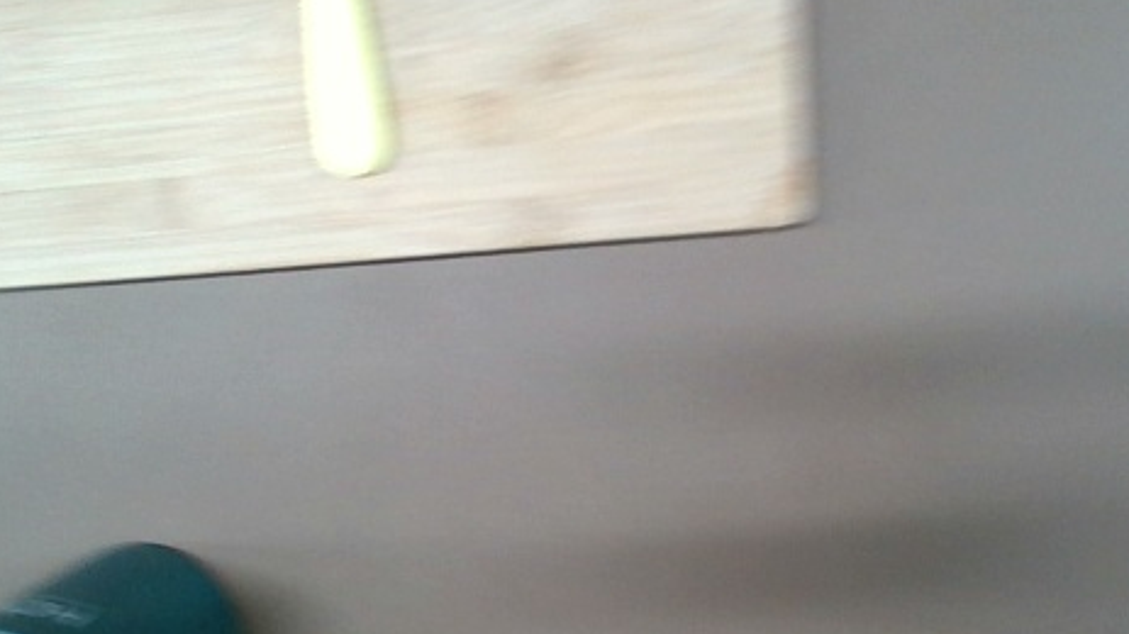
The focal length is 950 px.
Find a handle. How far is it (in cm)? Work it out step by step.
Location: (347, 74)
Endpoints: (302, 19), (372, 9)
Size in the image = √((372 − 302)² + (19 − 9)²) = 71 px
Actual size ≈ 2.6 cm
Depth = focal length × actual size / size in the image = 950 × 2.6 / 71 = 34.8 cm
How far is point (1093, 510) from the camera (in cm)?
36.8
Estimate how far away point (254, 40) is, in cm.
34.0
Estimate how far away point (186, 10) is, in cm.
34.0
